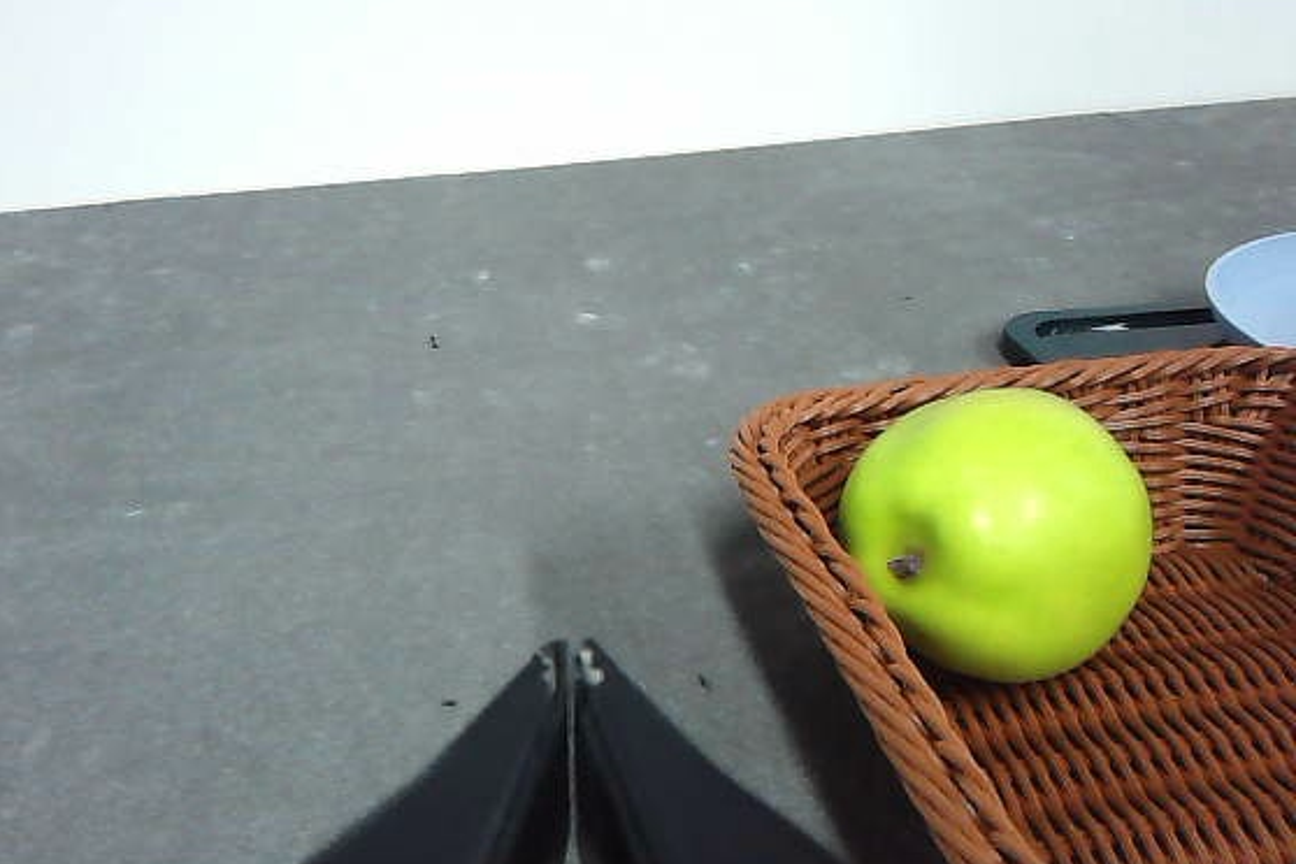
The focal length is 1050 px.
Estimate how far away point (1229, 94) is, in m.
0.806
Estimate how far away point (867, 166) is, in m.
0.712
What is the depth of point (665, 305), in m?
0.535
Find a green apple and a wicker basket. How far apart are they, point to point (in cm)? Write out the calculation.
Green apple: pixel (995, 521), depth ≈ 24.2 cm
Wicker basket: pixel (1143, 765), depth ≈ 25.4 cm
Offset across the image ≈ 7.1 cm
Depth offset = 25.4 − 24.2 = 1.2 cm
Straight-line distance = √(offset across the image² + depth offset²) = √(7.1² + 1.2²) = 7.2 cm
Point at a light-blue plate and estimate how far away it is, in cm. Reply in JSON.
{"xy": [1253, 282], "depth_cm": 46.9}
